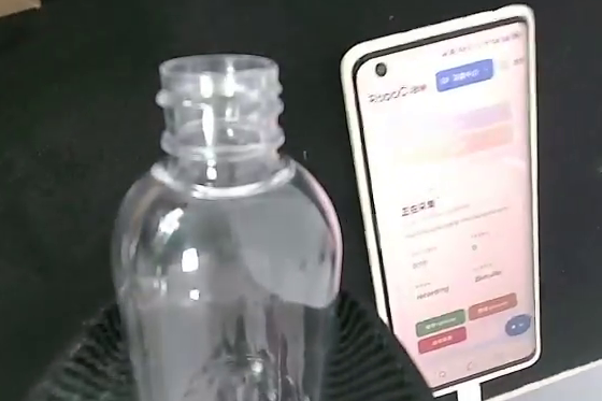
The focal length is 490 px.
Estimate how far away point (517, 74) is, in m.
0.19
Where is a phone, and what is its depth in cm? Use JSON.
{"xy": [442, 96], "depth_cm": 18.5}
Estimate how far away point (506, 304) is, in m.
0.22
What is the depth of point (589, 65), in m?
0.20
